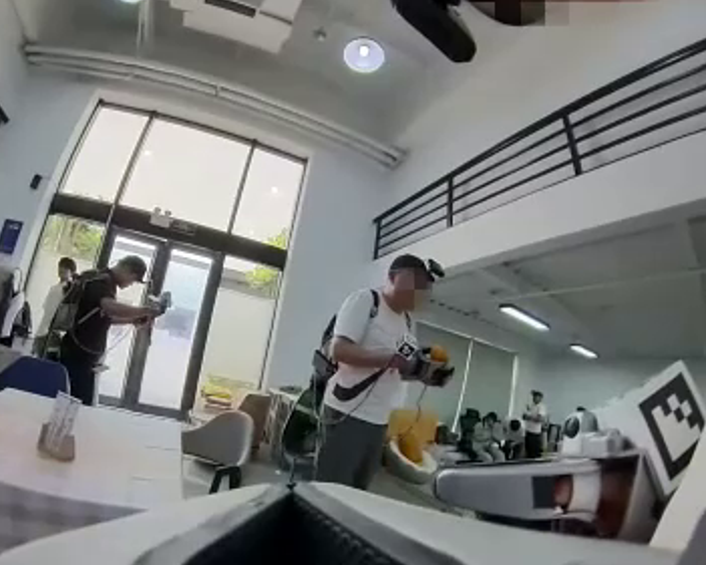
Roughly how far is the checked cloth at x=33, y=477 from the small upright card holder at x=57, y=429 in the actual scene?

Approximately 0.5 feet.

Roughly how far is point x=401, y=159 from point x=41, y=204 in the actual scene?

Approximately 17.7 feet.

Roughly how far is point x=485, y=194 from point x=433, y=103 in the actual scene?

Approximately 6.9 feet.

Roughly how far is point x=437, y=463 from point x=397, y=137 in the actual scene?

Approximately 17.9 feet.

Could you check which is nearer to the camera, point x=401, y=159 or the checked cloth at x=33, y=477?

The checked cloth at x=33, y=477.

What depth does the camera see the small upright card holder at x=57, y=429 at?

Approximately 1.4 feet.

